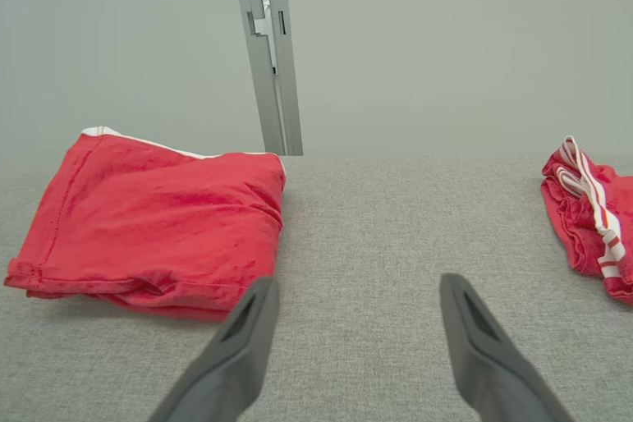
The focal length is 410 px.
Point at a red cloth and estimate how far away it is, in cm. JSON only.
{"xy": [152, 237], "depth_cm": 26.4}
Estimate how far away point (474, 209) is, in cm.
35.0
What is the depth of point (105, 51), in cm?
73.0
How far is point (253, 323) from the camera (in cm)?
9.0
